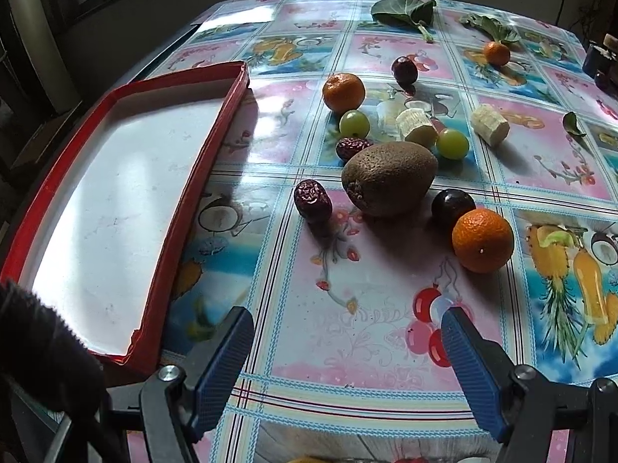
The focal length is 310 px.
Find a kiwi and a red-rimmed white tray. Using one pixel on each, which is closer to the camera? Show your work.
Kiwi: at (388, 178), depth ~ 16.4 cm
Red-rimmed white tray: at (100, 237), depth ~ 18.5 cm
Depths: 16.4 < 18.5
Closer: kiwi
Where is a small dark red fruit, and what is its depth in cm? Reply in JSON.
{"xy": [404, 70], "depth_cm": 27.1}
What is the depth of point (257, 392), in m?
0.135
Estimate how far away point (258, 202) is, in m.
0.204
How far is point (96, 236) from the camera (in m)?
0.186
